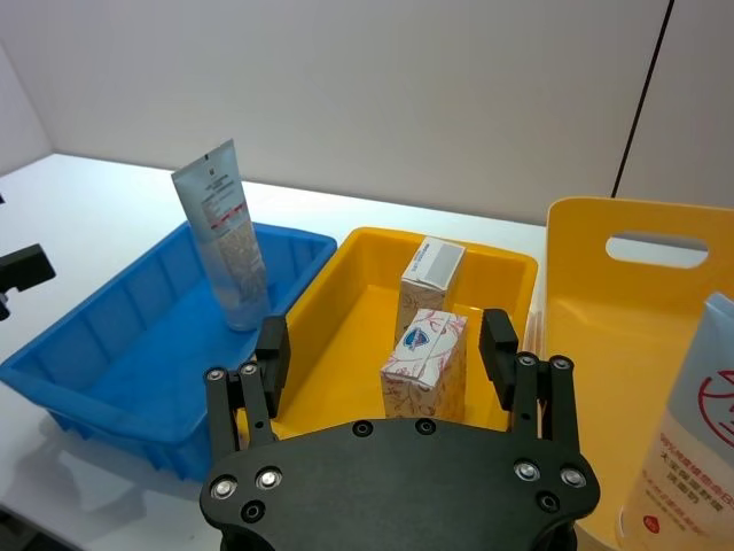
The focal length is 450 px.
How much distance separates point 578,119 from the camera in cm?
44.5

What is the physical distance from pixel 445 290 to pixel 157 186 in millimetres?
563

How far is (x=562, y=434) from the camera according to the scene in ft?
0.429

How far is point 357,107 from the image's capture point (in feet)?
1.755

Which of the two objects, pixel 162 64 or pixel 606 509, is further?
pixel 162 64

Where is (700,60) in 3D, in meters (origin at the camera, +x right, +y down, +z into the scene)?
(0.277, -0.179, 0.373)

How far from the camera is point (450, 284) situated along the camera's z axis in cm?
30.6

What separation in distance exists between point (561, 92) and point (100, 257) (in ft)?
1.822

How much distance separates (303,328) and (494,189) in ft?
1.015

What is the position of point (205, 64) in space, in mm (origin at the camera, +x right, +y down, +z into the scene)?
(-209, -268, 573)

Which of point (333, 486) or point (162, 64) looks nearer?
point (333, 486)

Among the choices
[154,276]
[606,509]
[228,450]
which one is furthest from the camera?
[154,276]

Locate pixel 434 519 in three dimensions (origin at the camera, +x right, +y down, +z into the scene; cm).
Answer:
(1.4, 5.2, 9.4)

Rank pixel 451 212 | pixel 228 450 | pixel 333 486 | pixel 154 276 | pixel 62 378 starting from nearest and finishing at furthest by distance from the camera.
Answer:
pixel 333 486
pixel 228 450
pixel 62 378
pixel 154 276
pixel 451 212

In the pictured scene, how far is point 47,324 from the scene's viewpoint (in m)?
0.464

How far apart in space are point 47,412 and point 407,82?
18.29 inches

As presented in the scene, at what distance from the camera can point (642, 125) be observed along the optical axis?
1.394 feet

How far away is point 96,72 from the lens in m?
0.648

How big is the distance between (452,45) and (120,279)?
1.275ft

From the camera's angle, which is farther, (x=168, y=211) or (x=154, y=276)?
(x=168, y=211)

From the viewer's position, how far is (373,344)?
1.338ft

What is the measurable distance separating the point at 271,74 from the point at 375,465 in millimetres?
542

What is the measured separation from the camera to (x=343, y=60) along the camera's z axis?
1.649 ft
